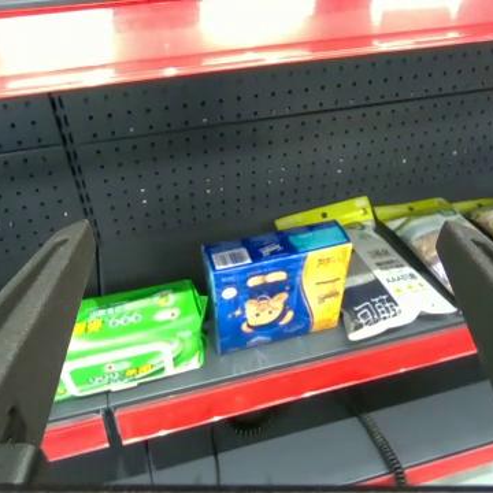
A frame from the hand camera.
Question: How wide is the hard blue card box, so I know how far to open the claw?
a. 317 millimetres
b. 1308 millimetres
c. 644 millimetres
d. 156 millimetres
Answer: d

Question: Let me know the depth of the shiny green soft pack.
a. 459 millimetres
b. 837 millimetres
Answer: a

